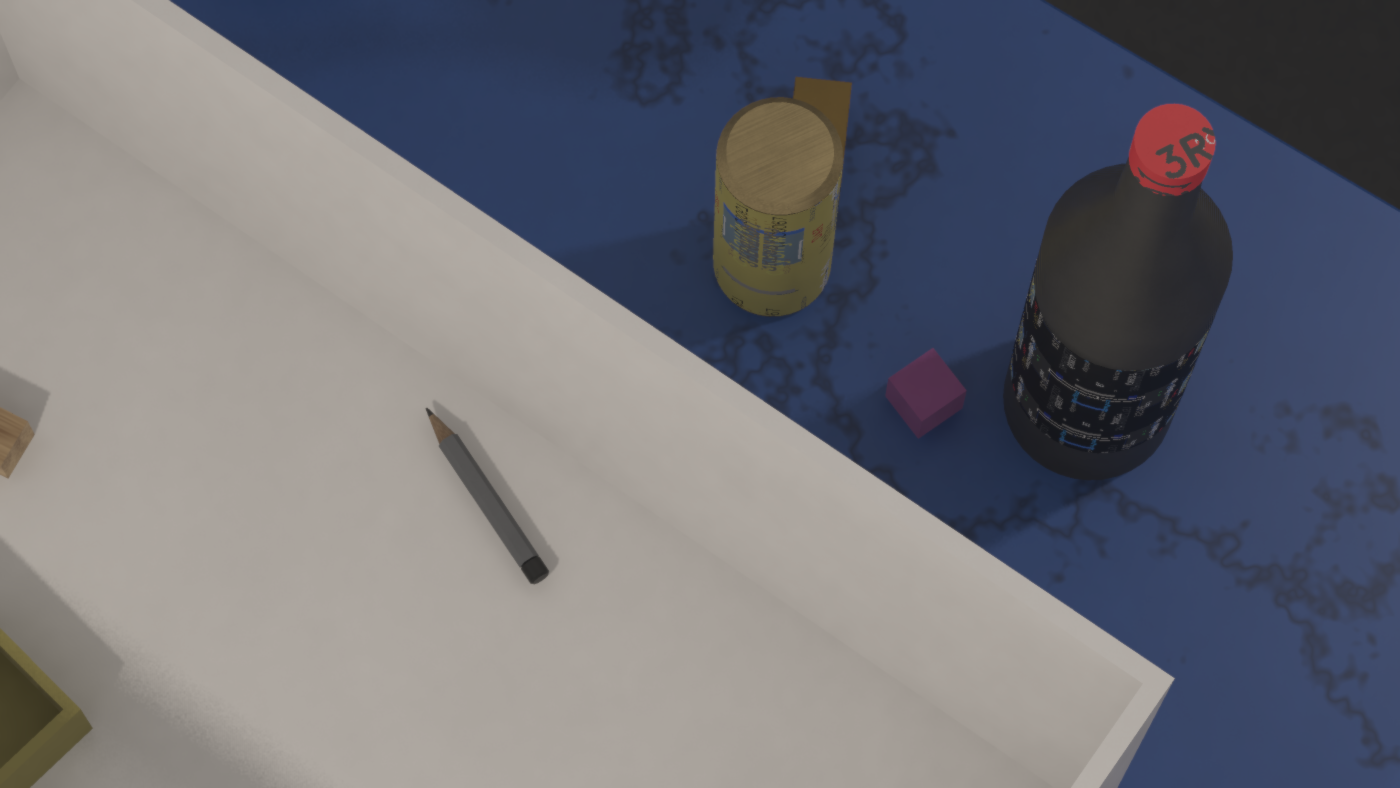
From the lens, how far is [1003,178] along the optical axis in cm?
169.1

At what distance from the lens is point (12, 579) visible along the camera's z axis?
1624 mm

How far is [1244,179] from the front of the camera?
169.1 centimetres

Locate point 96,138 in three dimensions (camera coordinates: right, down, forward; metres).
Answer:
(-0.274, -0.116, 1.690)

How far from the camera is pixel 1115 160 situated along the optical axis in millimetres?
1694

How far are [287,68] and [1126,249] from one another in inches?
17.93

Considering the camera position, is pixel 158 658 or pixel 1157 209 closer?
pixel 1157 209

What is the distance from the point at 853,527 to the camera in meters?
1.46

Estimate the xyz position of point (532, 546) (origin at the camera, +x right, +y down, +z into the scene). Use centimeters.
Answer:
(-7.3, 6.7, 162.5)

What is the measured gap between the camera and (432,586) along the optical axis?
1.62 metres

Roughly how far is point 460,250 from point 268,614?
228 millimetres

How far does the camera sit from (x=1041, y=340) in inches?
60.17

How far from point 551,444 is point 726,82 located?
19.2cm

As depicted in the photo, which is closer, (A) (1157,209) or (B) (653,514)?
(A) (1157,209)

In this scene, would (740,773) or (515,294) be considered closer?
(515,294)

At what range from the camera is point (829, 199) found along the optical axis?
5.106ft
